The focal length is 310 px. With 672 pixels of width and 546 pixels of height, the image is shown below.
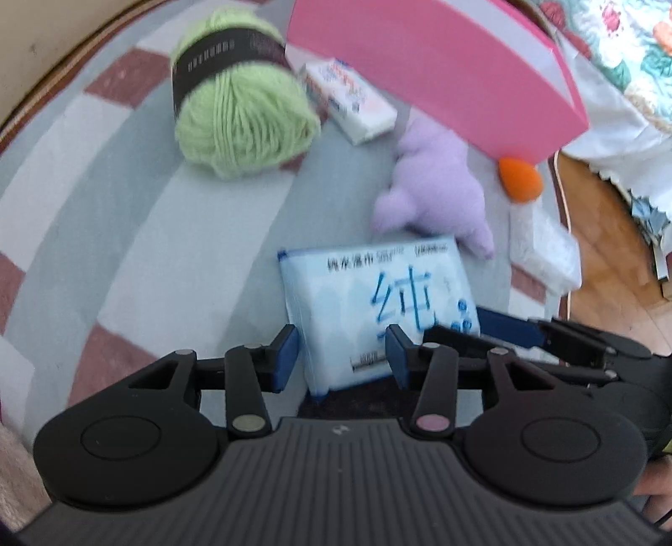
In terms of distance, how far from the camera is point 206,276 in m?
0.161

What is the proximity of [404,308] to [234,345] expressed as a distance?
0.315ft

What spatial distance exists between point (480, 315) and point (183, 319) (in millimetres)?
181

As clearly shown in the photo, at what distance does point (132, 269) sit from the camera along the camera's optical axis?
0.147 meters

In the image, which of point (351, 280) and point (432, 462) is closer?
point (432, 462)

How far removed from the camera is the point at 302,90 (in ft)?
0.502

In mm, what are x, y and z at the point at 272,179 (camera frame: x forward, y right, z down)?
(194, -42, -51)

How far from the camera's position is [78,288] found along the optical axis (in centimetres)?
13.1

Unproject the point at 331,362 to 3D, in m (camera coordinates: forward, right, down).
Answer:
(0.152, -0.003, 0.053)

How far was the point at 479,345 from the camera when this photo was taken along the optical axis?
14.1cm

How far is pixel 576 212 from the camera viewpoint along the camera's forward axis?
0.347 m

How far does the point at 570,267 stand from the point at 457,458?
28.1cm

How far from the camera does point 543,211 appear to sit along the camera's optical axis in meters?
0.246

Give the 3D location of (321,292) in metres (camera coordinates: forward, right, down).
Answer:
(0.162, -0.009, 0.018)

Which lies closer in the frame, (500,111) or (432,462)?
(432,462)

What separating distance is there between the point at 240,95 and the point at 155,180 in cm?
8.2

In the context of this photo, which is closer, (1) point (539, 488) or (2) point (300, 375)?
(1) point (539, 488)

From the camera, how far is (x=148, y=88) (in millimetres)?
184

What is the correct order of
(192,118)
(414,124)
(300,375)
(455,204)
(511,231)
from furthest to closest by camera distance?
(511,231)
(414,124)
(455,204)
(300,375)
(192,118)

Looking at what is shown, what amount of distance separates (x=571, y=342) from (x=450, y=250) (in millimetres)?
103

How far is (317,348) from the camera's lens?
15.3 centimetres

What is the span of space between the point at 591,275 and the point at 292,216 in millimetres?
395

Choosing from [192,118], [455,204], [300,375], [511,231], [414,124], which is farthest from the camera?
[511,231]
